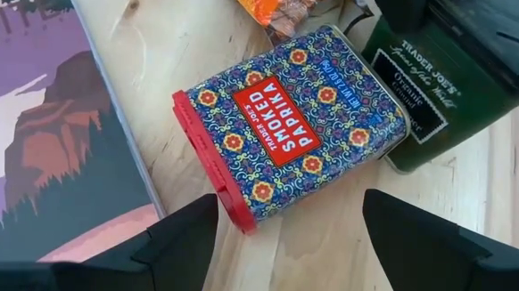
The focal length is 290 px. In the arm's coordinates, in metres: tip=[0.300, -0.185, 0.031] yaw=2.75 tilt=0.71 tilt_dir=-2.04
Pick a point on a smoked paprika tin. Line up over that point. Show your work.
Smoked paprika tin: pixel (297, 116)
Spot straight below the gripper: (289, 205)
Gap right in the picture ~ 0.004 m
Gap up in the picture ~ 0.035 m
Picture right, in the arm's axes = (cos(yaw), sin(yaw)) = (cos(2.75), sin(2.75)) = (-0.924, 0.382)
Picture up, in the arm's axes = (-sin(yaw), cos(yaw)) = (-0.382, -0.924)
Move = gap right * picture right + gap up * picture up = 0.004 * (-0.924, 0.382) + 0.035 * (-0.382, -0.924) = (-0.017, -0.031) m
Target = tip + move = (0.300, -0.185) + (-0.017, -0.031) = (0.283, -0.216) m
Length of the move = sqrt((-0.017)**2 + (-0.031)**2) = 0.035 m
Lined up to begin with (within 0.02 m)? 0.035 >= 0.02, so no
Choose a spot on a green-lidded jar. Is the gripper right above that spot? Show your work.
Green-lidded jar: pixel (461, 68)
Spot straight below the gripper: (289, 205)
Gap right in the picture ~ 0.055 m
Gap up in the picture ~ 0.040 m
Picture right, in the arm's axes = (cos(yaw), sin(yaw)) = (cos(2.75), sin(2.75)) = (-0.924, 0.382)
Picture up, in the arm's axes = (-sin(yaw), cos(yaw)) = (-0.382, -0.924)
Move = gap right * picture right + gap up * picture up = 0.055 * (-0.924, 0.382) + 0.040 * (-0.382, -0.924) = (-0.066, -0.016) m
Target = tip + move = (0.300, -0.185) + (-0.066, -0.016) = (0.234, -0.201) m
Length of the move = sqrt((-0.066)**2 + (-0.016)**2) = 0.068 m
Lined up (within 0.02 m)? 0.068 >= 0.02, so no
